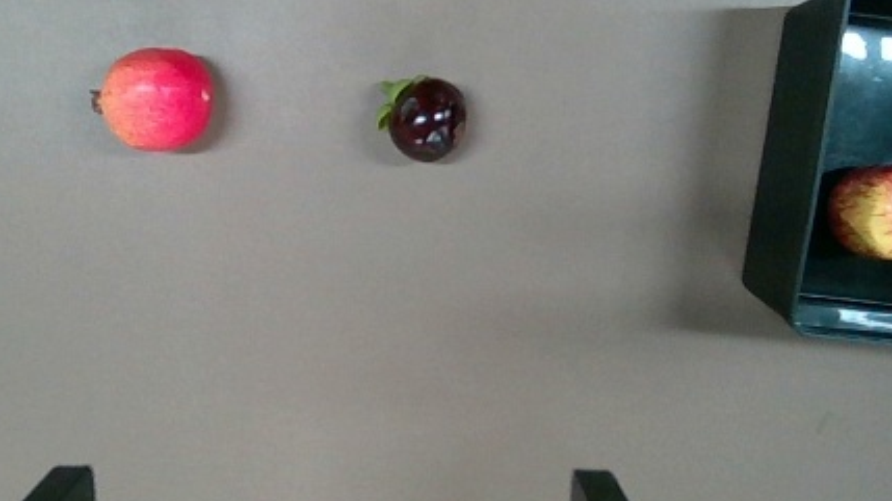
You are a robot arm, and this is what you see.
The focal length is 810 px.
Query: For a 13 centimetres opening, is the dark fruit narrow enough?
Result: Yes.
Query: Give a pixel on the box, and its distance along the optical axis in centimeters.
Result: (776, 165), 60 centimetres
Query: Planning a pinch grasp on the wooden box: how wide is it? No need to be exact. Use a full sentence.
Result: No wooden box in view, so I can't say.
